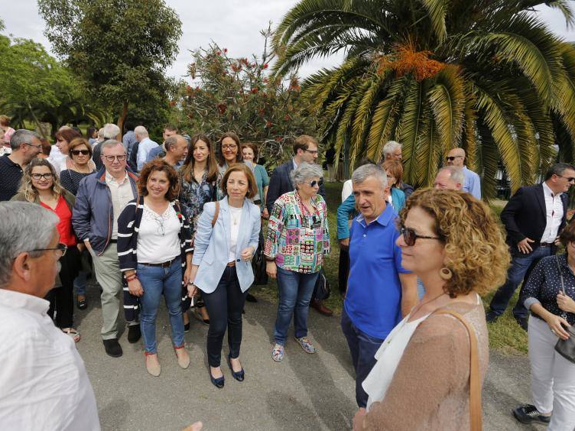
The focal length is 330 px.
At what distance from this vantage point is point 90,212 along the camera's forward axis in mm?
3267

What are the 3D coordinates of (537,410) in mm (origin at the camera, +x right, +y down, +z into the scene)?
(2010, 1573, 2598)

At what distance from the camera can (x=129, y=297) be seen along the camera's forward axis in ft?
10.2

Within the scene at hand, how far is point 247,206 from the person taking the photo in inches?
118

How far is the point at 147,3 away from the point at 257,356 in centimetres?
1399

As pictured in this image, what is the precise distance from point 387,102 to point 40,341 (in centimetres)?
735

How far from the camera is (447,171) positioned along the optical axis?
11.4 feet

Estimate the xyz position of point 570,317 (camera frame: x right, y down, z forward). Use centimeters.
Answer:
(209, 76, 239)

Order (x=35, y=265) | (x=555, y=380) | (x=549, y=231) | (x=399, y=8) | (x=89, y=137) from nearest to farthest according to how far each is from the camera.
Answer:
1. (x=35, y=265)
2. (x=555, y=380)
3. (x=549, y=231)
4. (x=399, y=8)
5. (x=89, y=137)

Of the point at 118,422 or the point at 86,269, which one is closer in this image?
the point at 118,422

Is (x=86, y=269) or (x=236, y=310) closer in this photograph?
(x=236, y=310)

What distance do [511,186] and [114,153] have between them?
23.8 ft

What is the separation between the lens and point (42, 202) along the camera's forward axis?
3.26 meters

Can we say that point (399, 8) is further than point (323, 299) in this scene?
Yes

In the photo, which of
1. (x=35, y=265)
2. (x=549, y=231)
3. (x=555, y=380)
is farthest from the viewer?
(x=549, y=231)

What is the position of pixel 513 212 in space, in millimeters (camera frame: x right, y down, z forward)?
(2899, -34, 4146)

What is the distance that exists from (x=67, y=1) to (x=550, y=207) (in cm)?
1675

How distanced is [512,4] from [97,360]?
9463 mm

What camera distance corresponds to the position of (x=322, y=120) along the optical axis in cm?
749

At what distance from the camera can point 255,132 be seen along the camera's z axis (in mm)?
6100

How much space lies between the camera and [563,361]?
2.30 m

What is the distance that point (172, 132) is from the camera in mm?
6645

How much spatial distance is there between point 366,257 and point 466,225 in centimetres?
103
